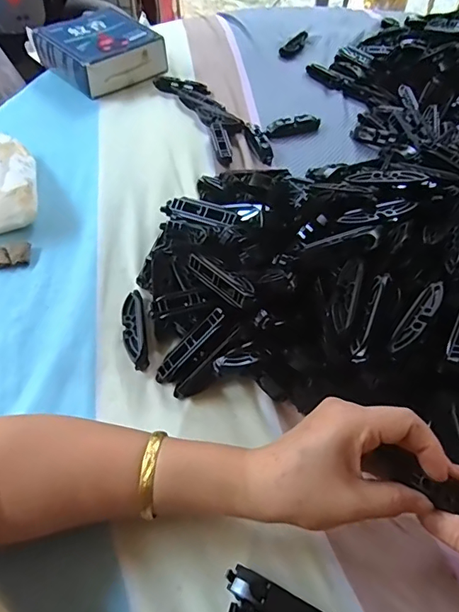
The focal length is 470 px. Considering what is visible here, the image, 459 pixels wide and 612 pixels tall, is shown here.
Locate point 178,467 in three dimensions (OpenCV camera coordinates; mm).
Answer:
(-31, 99, 286)

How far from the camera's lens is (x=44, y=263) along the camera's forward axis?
1.553ft

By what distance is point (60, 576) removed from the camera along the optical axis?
0.999 feet

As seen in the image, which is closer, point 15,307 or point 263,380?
point 263,380

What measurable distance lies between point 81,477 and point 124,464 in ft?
0.084

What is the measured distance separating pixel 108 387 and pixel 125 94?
48.3cm

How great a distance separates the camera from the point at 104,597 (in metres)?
0.301

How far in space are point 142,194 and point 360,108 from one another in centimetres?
36.8

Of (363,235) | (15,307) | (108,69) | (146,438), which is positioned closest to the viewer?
(146,438)

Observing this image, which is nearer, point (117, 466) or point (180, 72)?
point (117, 466)

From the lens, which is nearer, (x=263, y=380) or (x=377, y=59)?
(x=263, y=380)

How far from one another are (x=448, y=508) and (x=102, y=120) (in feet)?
1.984

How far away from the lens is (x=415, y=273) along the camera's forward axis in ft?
1.249

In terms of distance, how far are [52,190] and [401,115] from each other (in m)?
0.455

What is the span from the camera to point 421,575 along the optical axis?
0.309m

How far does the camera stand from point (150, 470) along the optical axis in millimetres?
285

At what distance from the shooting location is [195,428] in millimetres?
364

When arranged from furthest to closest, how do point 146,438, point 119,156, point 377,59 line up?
1. point 377,59
2. point 119,156
3. point 146,438

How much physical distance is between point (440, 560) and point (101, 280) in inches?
14.13

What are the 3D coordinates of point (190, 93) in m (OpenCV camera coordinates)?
(-0.057, -0.308, 0.678)

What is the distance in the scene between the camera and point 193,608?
295 millimetres

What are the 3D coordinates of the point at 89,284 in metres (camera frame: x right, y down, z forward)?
(-0.135, -0.021, 0.451)

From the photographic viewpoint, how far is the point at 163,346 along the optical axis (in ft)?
1.355
